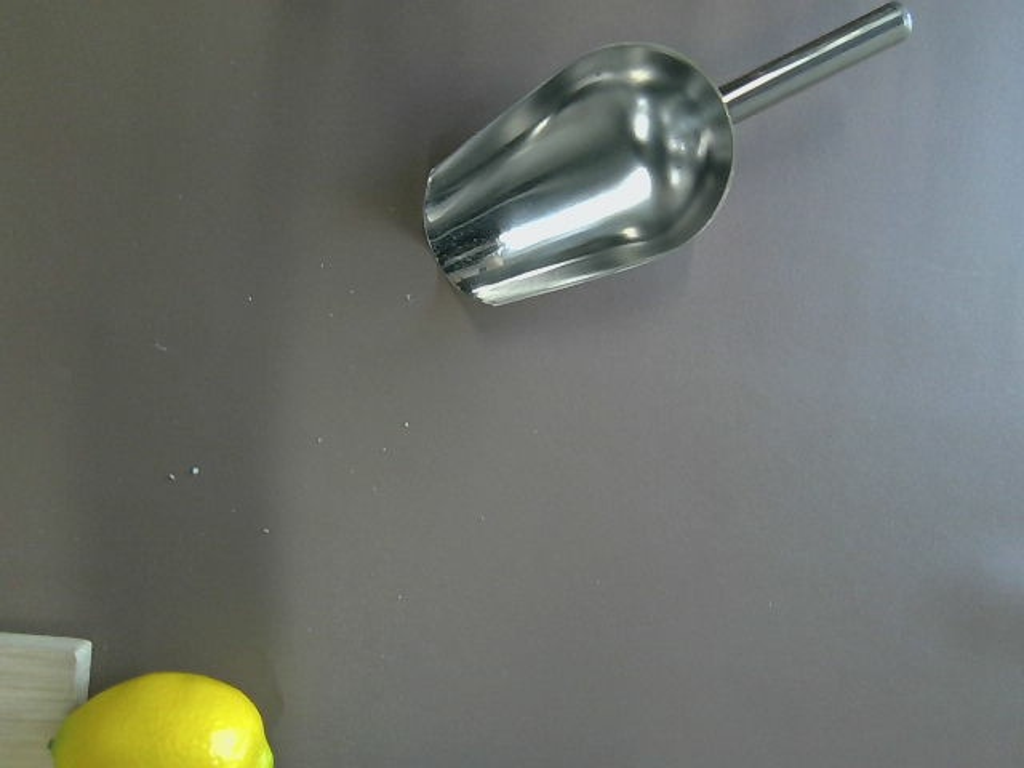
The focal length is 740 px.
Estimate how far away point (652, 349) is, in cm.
38.3
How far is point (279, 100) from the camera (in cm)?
35.1
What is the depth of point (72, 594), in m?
0.350
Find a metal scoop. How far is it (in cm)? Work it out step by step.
Pixel: (605, 168)
Edges: (610, 47), (719, 203)
Size in pixels = √((719 - 610)² + (203 - 47)²) = 190 px
True size ≈ 8.7 cm
Depth = focal length · true size / size in pixels = 740 · 8.7 / 190 = 33.9 cm
